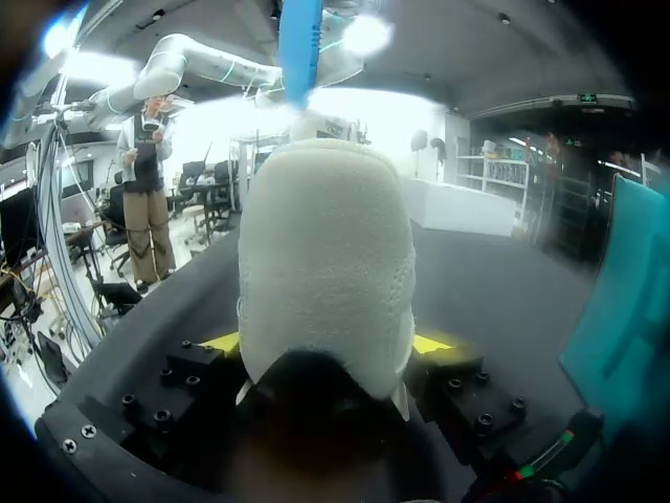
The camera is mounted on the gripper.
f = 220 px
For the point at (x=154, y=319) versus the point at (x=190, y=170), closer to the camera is the point at (x=154, y=319).
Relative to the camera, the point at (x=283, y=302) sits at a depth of 0.06 m.
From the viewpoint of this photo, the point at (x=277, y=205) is 0.06 m away.
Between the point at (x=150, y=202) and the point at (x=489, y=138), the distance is 5.83 m.
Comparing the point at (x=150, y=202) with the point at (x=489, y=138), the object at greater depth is the point at (x=489, y=138).
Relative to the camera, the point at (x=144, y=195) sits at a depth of 1.23 m.
